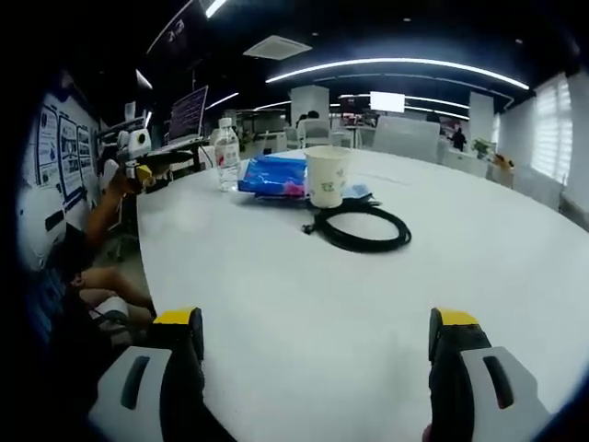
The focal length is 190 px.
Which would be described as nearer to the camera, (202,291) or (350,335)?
(350,335)

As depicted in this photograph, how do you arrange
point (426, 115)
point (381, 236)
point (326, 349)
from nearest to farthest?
point (326, 349), point (381, 236), point (426, 115)

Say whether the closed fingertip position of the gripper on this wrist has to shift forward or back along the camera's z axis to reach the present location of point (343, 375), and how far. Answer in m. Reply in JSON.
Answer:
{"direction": "back", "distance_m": 0.023}

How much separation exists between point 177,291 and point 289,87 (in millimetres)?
5488

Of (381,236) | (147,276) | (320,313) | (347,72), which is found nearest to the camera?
(320,313)

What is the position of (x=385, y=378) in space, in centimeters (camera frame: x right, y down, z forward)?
(5.2, 10.6, 9.8)

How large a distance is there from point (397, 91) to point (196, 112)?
4.700 m

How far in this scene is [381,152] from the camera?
3.830 ft

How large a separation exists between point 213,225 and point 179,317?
24.3cm

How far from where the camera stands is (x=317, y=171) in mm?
270

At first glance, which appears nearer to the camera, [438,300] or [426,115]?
[438,300]

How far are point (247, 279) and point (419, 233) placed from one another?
0.832 feet

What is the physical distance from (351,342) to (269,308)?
0.075m

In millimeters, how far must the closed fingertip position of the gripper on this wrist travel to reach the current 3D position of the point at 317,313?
35

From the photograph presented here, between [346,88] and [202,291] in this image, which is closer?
[202,291]

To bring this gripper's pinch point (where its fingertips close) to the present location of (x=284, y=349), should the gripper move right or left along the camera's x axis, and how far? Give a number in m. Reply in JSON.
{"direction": "left", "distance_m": 0.031}

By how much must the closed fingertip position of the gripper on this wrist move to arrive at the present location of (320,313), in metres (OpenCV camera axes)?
(-0.003, 0.020, 0.028)

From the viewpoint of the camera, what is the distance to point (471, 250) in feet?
0.738

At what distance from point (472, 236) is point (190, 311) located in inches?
15.58

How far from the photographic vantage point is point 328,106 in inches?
168.10

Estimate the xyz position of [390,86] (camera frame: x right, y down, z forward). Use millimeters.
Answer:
(1887, -3293, 3487)

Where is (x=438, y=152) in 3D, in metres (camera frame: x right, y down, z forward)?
(0.803, -0.459, 0.981)

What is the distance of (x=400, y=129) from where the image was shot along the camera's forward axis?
1.044 metres

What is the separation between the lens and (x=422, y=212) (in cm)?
34.3

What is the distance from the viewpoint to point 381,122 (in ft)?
3.670

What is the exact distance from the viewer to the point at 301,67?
3.069 m

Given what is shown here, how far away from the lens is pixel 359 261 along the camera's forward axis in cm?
21.8
